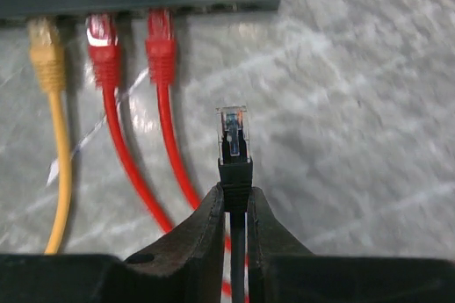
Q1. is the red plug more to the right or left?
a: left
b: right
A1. a: left

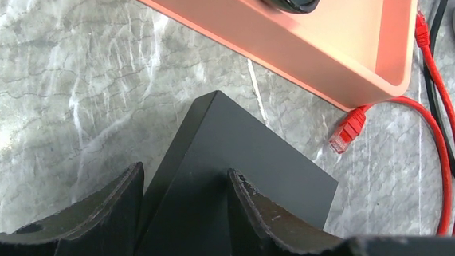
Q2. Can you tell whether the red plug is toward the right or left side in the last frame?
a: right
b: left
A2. a: right

